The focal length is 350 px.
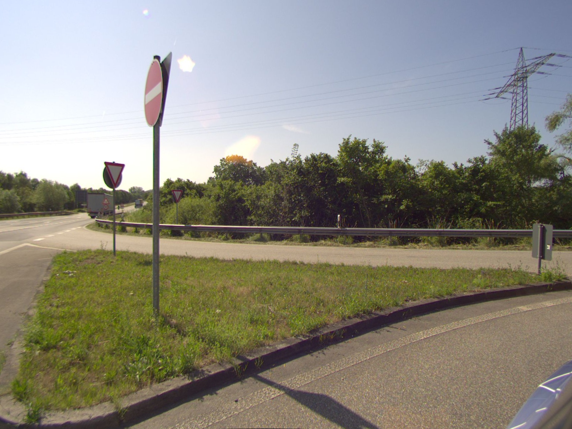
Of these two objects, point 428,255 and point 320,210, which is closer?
point 428,255

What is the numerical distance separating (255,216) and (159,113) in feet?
71.0

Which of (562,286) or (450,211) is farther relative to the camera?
(450,211)

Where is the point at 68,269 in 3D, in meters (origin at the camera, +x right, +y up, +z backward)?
(-4.98, -1.20, -7.85)

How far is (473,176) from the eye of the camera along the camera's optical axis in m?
25.1

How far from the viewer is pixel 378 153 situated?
21350 millimetres

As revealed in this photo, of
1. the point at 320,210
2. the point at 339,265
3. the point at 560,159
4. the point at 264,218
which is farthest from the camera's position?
the point at 560,159

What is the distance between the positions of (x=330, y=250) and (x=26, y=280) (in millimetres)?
9523

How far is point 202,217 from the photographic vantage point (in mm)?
32829

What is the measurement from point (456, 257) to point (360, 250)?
11.1 feet

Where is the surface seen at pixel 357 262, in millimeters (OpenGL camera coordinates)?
(2097, -1371, -10686)

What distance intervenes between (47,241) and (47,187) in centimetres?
6663

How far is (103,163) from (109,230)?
682 inches

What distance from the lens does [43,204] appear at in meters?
70.4

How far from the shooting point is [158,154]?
4.15m

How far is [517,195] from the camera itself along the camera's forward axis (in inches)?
1064

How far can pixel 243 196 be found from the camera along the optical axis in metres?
27.9

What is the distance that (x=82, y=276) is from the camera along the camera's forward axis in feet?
23.1

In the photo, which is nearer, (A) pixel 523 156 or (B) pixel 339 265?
(B) pixel 339 265

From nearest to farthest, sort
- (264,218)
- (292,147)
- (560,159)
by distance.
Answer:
(292,147) < (264,218) < (560,159)

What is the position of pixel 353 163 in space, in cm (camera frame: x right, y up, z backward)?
(397, 290, -2134)

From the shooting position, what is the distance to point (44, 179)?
7264 centimetres

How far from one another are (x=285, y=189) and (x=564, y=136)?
25.1m
